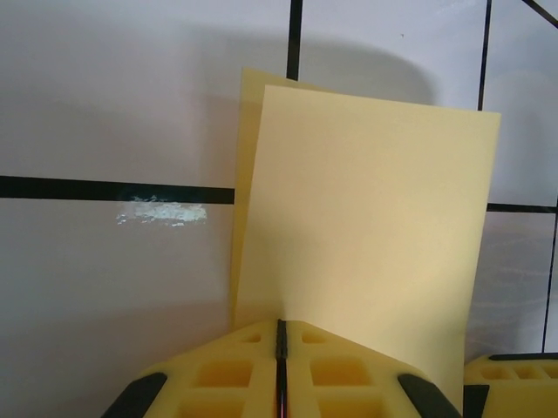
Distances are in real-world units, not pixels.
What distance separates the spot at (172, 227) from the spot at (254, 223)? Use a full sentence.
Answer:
Between the spot at (172, 227) and the spot at (254, 223), the distance is 20 mm.
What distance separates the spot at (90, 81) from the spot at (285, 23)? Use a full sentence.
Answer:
Between the spot at (90, 81) and the spot at (285, 23), the distance is 52 mm.
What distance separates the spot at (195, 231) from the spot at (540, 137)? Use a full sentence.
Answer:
Between the spot at (195, 231) and the spot at (540, 137), the distance is 197 mm.
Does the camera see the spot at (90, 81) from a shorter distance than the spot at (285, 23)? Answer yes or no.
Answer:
Yes.
